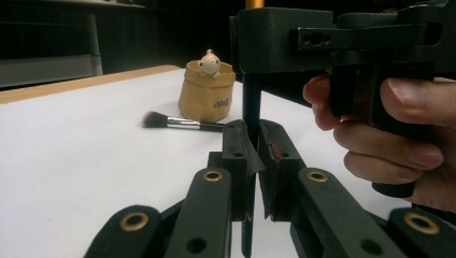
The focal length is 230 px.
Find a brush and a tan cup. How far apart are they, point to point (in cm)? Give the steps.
Brush: pixel (157, 120), depth ≈ 32.2 cm
Tan cup: pixel (207, 94), depth ≈ 32.8 cm
Offset across the image ≈ 7.8 cm
Depth offset = 32.8 - 32.2 = 0.6 cm
Total distance = sqrt(offset across the image^2 + depth offset^2) = sqrt(7.8^2 + 0.6^2) = 7.8 cm
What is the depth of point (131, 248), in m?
0.047
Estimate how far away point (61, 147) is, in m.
0.264
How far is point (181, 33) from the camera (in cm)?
134.0
